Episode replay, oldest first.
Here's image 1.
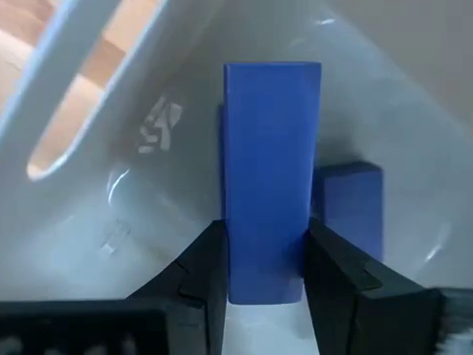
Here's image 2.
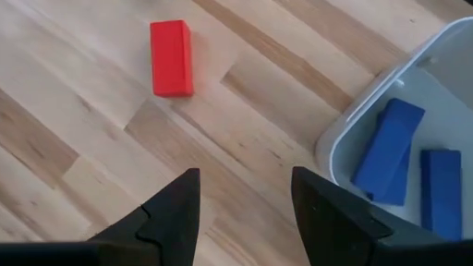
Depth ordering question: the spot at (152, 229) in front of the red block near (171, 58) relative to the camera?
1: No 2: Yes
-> 2
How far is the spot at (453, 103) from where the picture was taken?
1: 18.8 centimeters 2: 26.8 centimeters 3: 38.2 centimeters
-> 2
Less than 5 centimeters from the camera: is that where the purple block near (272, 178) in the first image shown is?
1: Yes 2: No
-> 2
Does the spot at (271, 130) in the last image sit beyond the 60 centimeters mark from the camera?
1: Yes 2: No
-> 2
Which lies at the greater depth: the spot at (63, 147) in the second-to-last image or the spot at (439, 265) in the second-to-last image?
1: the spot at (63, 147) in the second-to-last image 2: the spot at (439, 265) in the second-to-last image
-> 2
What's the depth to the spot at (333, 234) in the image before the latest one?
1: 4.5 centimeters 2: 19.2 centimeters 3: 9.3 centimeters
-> 3
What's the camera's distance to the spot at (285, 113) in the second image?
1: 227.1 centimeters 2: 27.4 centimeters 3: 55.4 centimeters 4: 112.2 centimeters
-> 2
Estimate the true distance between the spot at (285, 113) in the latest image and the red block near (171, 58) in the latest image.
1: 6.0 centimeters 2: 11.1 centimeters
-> 2
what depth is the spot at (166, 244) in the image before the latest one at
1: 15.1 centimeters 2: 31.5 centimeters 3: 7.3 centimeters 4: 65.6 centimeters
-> 1
